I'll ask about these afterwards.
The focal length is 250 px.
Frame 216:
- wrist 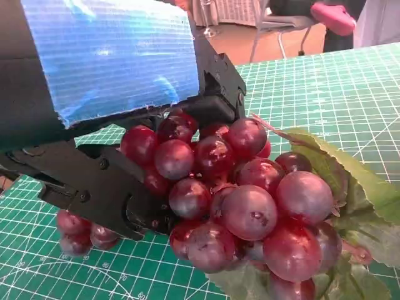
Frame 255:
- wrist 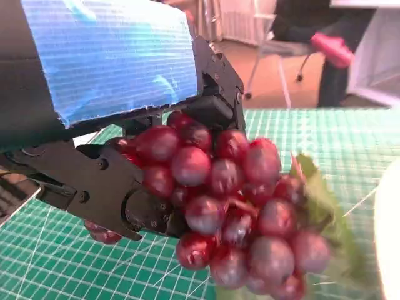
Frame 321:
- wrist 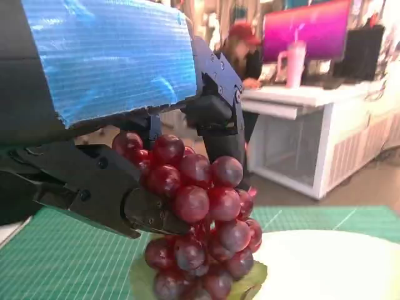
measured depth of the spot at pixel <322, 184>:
171 centimeters.
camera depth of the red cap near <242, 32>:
164 centimeters.
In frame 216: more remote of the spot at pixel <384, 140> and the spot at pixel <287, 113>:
The spot at pixel <287, 113>.
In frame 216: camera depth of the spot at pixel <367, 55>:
25 centimeters.
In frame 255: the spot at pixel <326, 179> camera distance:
21 centimeters.
